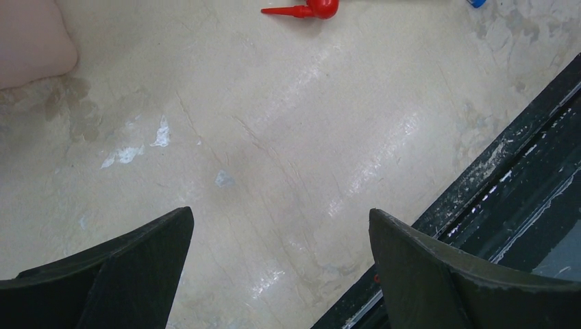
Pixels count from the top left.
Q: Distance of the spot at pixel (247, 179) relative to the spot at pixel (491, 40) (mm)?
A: ~316 mm
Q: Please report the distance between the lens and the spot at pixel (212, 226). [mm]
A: ~292 mm
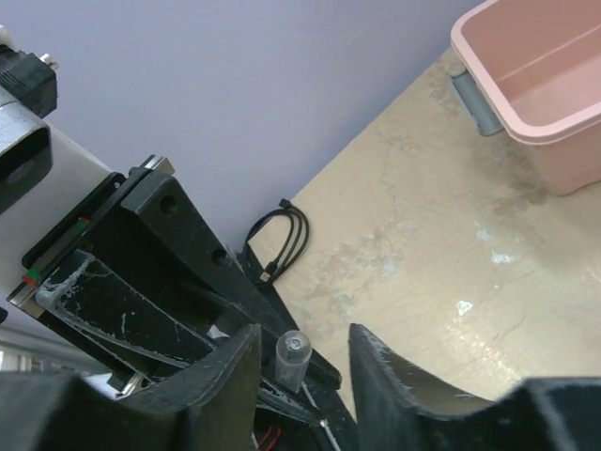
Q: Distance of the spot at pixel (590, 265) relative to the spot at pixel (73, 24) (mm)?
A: ~605 mm
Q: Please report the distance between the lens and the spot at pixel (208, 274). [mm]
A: ~171 mm
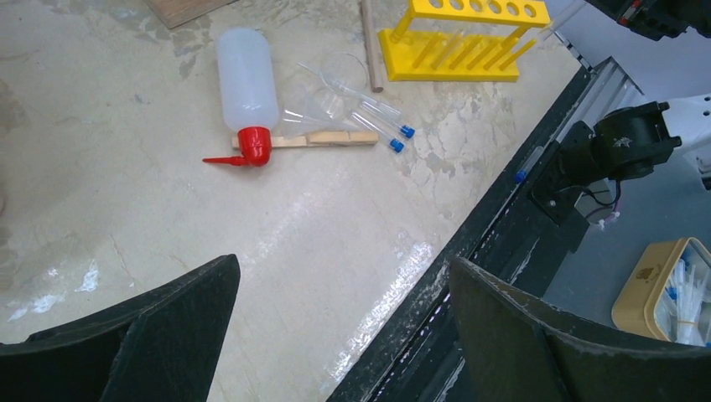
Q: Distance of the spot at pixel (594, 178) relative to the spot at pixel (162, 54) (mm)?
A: ~590 mm
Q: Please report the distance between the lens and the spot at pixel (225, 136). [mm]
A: ~409 mm
